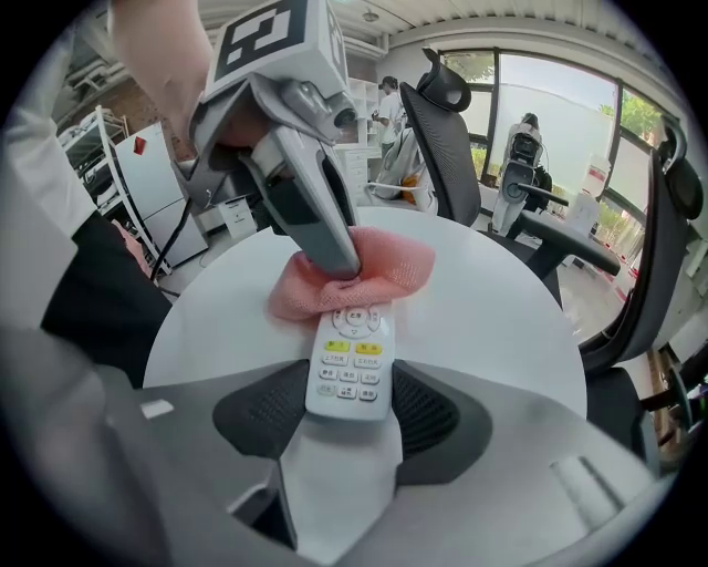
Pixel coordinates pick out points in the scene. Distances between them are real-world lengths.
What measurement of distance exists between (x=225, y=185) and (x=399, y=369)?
0.167m

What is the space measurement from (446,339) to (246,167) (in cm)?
19.9

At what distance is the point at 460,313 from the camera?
0.138 meters

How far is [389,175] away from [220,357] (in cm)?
111.2

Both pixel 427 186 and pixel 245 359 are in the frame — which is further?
pixel 427 186

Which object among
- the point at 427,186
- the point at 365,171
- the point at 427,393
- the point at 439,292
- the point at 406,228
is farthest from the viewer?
the point at 365,171

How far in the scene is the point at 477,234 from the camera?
23.7 centimetres

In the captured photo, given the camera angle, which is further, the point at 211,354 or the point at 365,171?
the point at 365,171

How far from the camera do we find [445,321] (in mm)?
135

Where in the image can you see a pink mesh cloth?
[370, 271]

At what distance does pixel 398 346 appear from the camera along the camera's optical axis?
123mm

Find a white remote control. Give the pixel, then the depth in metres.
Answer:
(351, 361), 0.103 metres

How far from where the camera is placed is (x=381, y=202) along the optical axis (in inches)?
38.72

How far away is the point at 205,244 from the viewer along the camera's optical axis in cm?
160.9

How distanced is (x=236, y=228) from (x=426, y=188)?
1.911 m

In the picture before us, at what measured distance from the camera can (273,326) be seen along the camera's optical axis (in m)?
0.141

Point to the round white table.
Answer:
(497, 311)

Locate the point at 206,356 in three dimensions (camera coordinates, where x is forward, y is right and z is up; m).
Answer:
(0.117, -0.135, -0.070)

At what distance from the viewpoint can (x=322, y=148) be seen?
10.1cm

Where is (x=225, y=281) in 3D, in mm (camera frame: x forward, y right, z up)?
(189, -168, -2)
